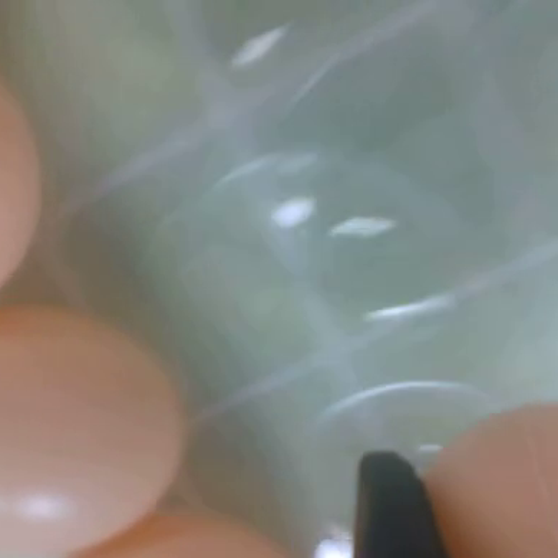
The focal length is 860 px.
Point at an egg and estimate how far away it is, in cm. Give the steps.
Location: (23, 429)
Endpoints: (23, 307), (23, 555)
Size in the image = 555 − 307 = 248 px
Physical size ≈ 4.3 cm
Distance from the camera = focal length × physical size ÷ size in the image = 860 × 4.3 ÷ 248 = 14.9 cm
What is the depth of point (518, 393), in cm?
17.5
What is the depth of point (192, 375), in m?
0.18
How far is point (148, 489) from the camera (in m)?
0.15
